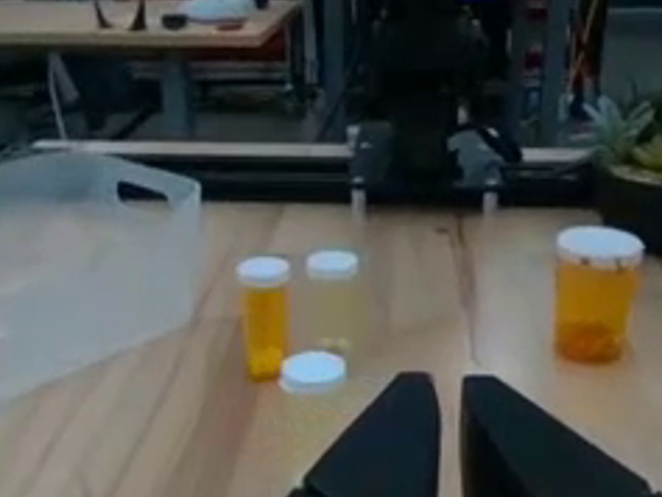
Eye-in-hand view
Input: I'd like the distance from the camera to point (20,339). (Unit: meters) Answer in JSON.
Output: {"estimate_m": 0.467}
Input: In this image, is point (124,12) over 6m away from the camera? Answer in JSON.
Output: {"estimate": false}
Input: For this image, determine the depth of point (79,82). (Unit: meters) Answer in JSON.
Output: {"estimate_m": 2.806}
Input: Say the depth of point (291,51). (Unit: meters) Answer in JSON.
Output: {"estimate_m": 2.770}
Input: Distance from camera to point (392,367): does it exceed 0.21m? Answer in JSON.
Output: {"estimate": true}
